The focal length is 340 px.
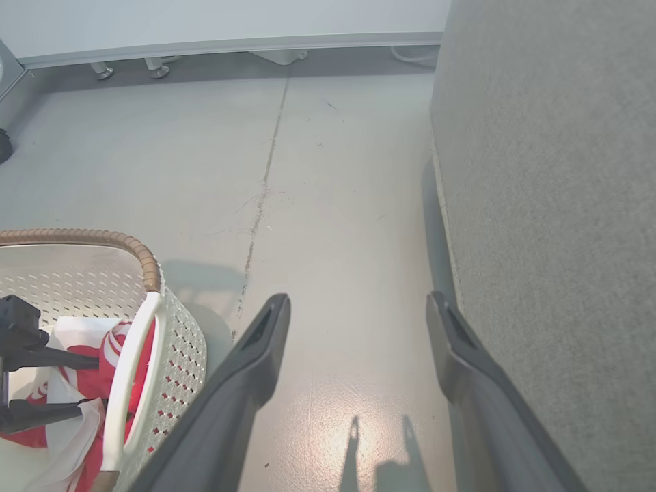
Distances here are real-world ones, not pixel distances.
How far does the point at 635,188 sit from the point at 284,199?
411 millimetres

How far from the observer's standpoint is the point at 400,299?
1.233 feet

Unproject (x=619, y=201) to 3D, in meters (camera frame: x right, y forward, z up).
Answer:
(0.091, 0.097, 0.014)

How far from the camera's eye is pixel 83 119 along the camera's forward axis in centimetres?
62.8

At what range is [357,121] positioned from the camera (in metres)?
0.535

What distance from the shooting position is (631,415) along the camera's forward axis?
0.287 feet

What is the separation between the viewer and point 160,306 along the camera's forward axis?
245mm

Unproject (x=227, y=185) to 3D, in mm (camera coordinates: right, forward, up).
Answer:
(-145, 498, 88)

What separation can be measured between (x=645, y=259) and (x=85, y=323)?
436 mm

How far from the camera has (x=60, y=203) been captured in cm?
52.1

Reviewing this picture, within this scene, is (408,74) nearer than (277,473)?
No

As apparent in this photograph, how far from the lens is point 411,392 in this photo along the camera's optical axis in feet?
1.067

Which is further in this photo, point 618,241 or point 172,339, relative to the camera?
point 172,339

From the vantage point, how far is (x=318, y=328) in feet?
1.219

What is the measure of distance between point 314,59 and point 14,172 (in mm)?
554

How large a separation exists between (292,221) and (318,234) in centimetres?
4.1

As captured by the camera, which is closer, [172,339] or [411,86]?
[172,339]

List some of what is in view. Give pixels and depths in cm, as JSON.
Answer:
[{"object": "pale panel", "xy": [189, 27], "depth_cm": 51.9}]
